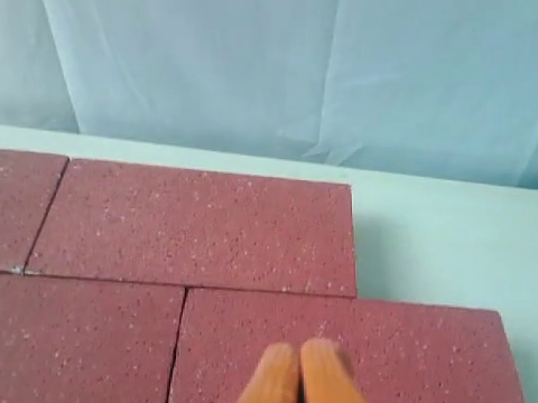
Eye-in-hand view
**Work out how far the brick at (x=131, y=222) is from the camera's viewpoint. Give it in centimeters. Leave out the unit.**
43.2

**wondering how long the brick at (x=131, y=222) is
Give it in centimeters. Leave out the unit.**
23.5

